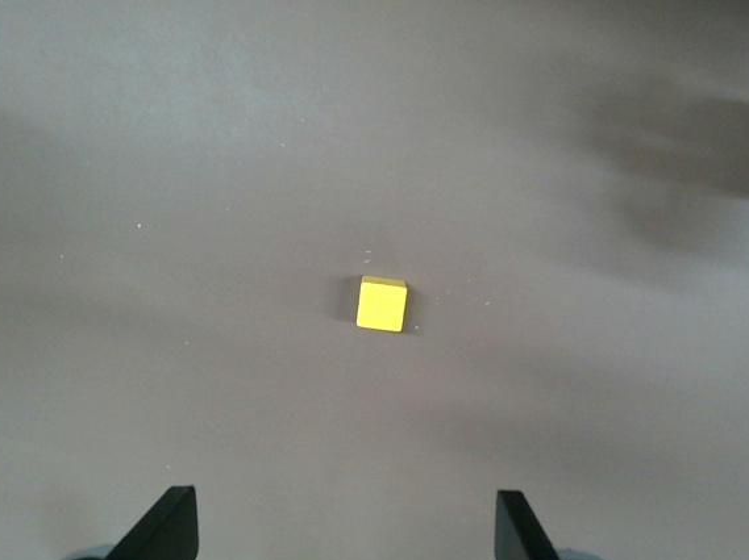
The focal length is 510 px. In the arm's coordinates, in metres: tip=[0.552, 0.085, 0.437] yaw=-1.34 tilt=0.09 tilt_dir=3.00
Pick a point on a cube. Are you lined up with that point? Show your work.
Cube: at (382, 304)
Going straight down, the gripper lands at: (383, 301)
Gap right in the picture: about -0.001 m
Gap up in the picture: about -0.004 m
Picture right, in the arm's axes = (cos(yaw), sin(yaw)) = (cos(-1.34), sin(-1.34)) = (0.229, -0.973)
Picture up, in the arm's axes = (-sin(yaw), cos(yaw)) = (0.973, 0.229)
Move = gap right * picture right + gap up * picture up = -0.001 * (0.229, -0.973) + (-0.004) * (0.973, 0.229) = (-0.004, 0.000) m
Target = tip + move = (0.552, 0.085) + (-0.004, 0.000) = (0.548, 0.085) m
Distance to move = sqrt((-0.004)^2 + 0.000^2) = 0.004 m
Lined up (within 0.02 m)? 0.004 < 0.02, so yes
